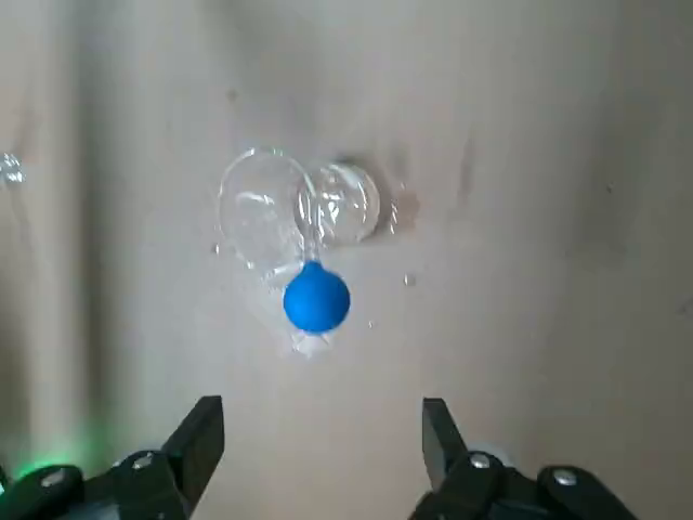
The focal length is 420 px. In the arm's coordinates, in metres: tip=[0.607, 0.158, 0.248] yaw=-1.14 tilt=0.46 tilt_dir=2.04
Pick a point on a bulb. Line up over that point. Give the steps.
Bulb: at (316, 298)
Where the gripper would land: (461, 288)
Error right in the image ≈ -0.030 m
Error up in the image ≈ 0.030 m, ignoring height (the point only appears below the landing spot because of the viewpoint)
Image right, in the arm's axes = (cos(yaw), sin(yaw)) = (cos(-1.14), sin(-1.14)) = (0.418, -0.909)
Image up, in the arm's axes = (-sin(yaw), cos(yaw)) = (0.909, 0.418)
Move = error right × image right + error up × image up = -0.030 × (0.418, -0.909) + 0.030 × (0.909, 0.418) = (0.015, 0.040) m
Goal = tip + move = (0.607, 0.158) + (0.015, 0.040) = (0.622, 0.198) m
Distance to move = √(0.015² + 0.040²) = 0.043 m
Lined up before moving (within 0.02 m)? 0.043 ≥ 0.02, so no
